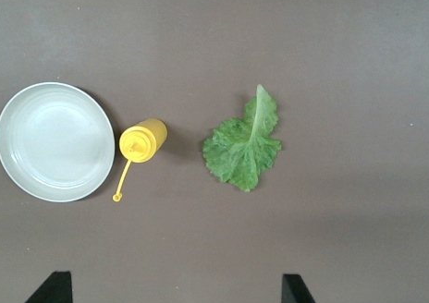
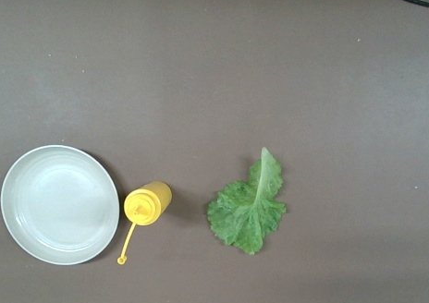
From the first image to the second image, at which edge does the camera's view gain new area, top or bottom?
top
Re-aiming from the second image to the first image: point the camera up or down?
down
